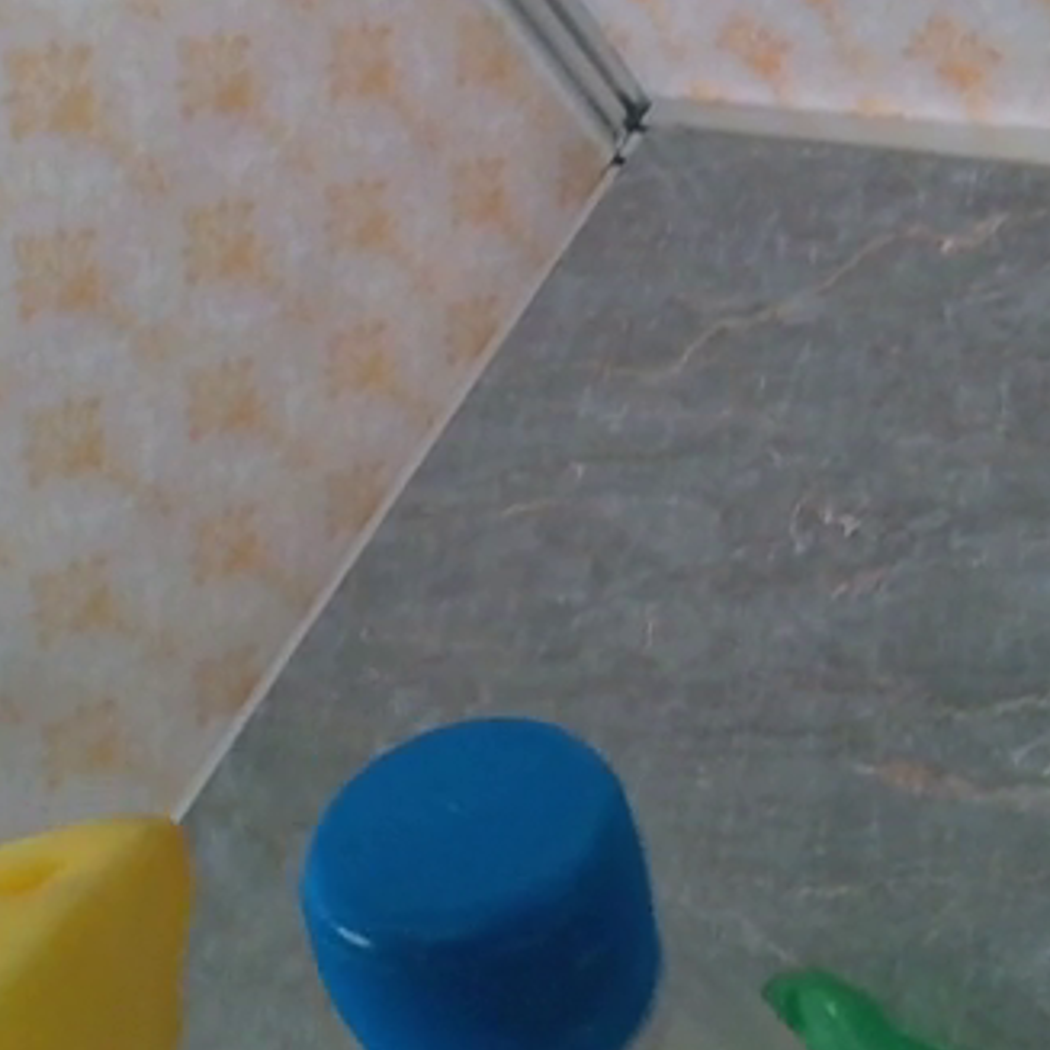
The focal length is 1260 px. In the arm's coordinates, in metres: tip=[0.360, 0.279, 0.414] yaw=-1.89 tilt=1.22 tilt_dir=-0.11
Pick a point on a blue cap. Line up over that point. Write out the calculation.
Blue cap: at (473, 891)
Where the gripper would land: right of the image
Offset right in the image: about -0.021 m
Offset up in the image: about 0.004 m
Image right, in the arm's axes = (cos(yaw), sin(yaw)) = (cos(-1.89), sin(-1.89)) = (-0.314, -0.949)
Image up, in the arm's axes = (-sin(yaw), cos(yaw)) = (0.949, -0.314)
Move = offset right * image right + offset up * image up = -0.021 * (-0.314, -0.949) + 0.004 * (0.949, -0.314) = (0.010, 0.019) m
Goal = tip + move = (0.360, 0.279) + (0.010, 0.019) = (0.370, 0.298) m
Length of the move = sqrt(0.010^2 + 0.019^2) = 0.021 m
Already lined up (within 0.02 m)? 0.021 >= 0.02, so no
